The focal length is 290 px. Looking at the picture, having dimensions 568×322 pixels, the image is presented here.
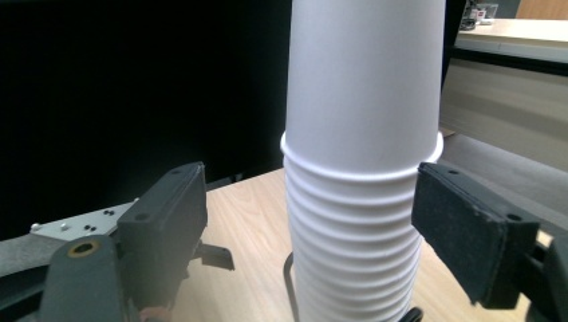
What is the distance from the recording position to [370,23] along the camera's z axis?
0.376 feet

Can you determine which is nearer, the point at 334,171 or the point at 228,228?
the point at 334,171

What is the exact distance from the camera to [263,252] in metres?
0.424

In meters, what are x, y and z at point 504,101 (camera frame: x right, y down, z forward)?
(0.995, -0.267, 1.300)

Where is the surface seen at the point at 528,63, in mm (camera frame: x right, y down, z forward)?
(742, -293, 875)

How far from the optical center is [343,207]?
144 mm

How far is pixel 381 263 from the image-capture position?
160 mm

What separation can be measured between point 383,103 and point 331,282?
0.111 meters

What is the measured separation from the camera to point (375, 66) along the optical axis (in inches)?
4.75

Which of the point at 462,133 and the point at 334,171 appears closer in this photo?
the point at 334,171

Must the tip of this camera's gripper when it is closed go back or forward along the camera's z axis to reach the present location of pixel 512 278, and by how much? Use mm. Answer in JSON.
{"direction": "back", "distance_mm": 45}

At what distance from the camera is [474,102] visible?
1.410m

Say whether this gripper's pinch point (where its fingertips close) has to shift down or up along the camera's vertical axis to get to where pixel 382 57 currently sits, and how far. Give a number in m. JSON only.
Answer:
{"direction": "up", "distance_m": 0.049}

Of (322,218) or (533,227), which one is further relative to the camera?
(322,218)

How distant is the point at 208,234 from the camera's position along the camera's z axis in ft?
1.528

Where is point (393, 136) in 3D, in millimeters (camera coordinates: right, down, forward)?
(50, -11, 132)

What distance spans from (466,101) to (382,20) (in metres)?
1.610

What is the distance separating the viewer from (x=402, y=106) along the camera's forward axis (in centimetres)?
12.8

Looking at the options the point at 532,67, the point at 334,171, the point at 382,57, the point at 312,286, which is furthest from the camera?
the point at 532,67

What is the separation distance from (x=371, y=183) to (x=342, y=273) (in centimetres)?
6.3

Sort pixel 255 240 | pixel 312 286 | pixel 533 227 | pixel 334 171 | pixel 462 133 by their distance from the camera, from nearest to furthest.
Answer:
1. pixel 533 227
2. pixel 334 171
3. pixel 312 286
4. pixel 255 240
5. pixel 462 133

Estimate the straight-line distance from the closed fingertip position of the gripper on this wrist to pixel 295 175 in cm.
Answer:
4.7

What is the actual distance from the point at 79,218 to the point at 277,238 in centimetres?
26.2

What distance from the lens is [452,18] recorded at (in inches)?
42.59

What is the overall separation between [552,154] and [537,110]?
0.191 metres

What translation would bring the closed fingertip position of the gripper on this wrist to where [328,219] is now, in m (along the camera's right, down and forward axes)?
(0.015, 0.024, 0.039)

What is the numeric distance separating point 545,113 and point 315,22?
150.0 cm
